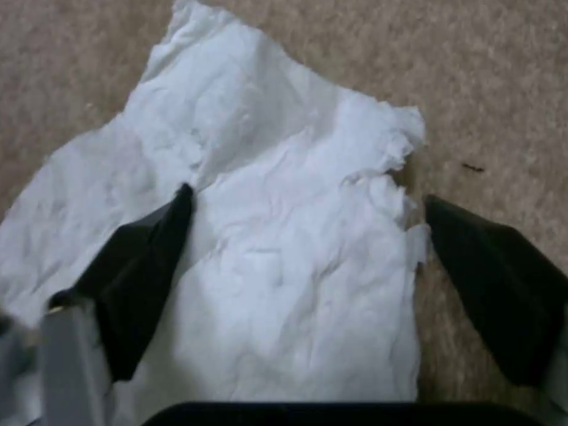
Of the surface at 166,169 and the surface at 303,44, which is a longer way from the camera?
the surface at 303,44

What's the depth of the surface at 104,113 in this frame? In millimeters, please.
153 millimetres

What is the distance between the camera and the surface at 373,22? In millimeters, please.
158 millimetres

